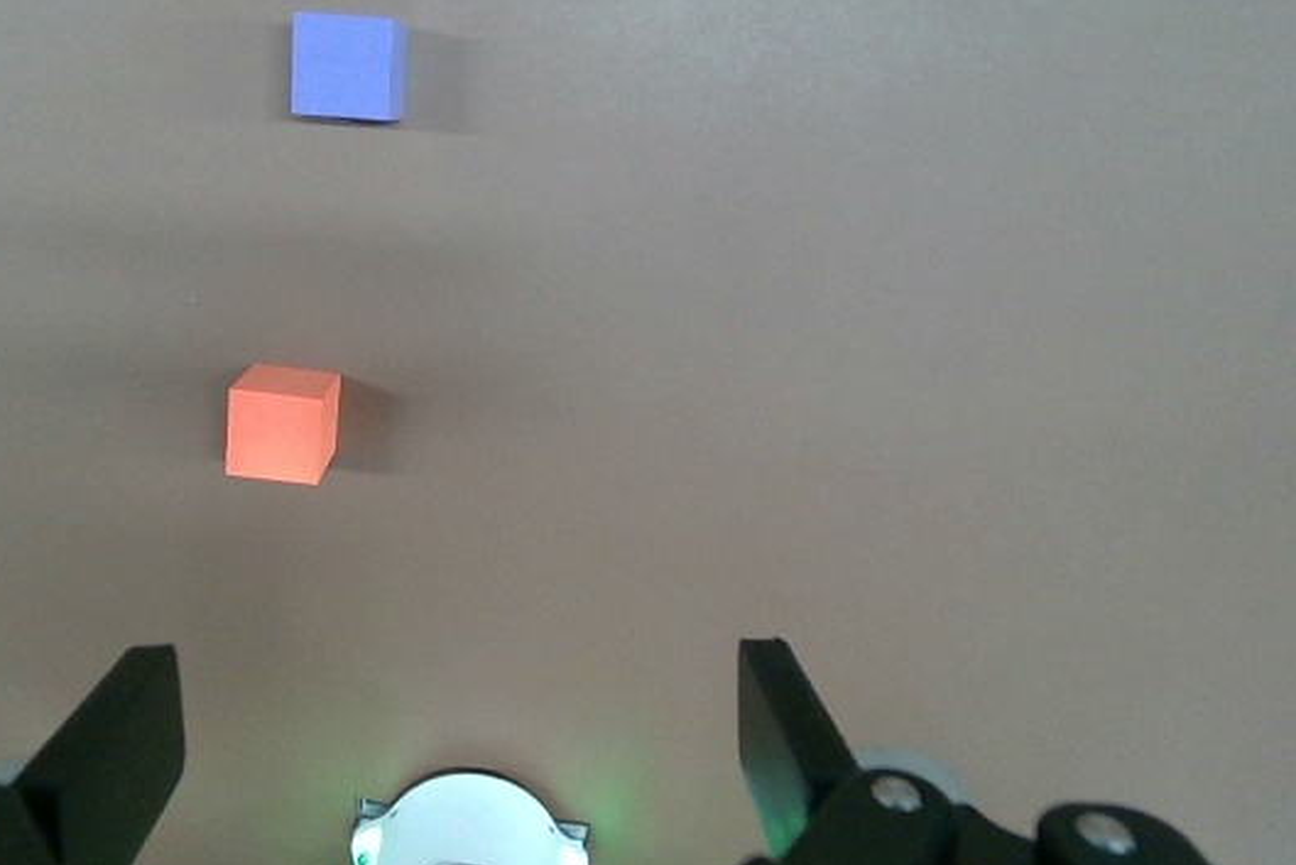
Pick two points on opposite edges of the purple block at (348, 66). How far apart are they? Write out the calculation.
Physical size ≈ 6.2 cm
Endpoints: (346, 120), (351, 15)
Apparent size = √((351 - 346)² + (120 - 15)²) = 105 px
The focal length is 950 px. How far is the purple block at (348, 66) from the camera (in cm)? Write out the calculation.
Depth = focal length × physical size / apparent size = 950 × 6.2 / 105 = 56.1 cm
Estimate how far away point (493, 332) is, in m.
0.67
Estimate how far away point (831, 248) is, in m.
0.64
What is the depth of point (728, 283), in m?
0.65
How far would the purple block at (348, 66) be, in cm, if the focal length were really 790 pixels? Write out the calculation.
Depth = focal length × physical size / apparent size = 790 × 6.2 / 105 = 46.6 cm
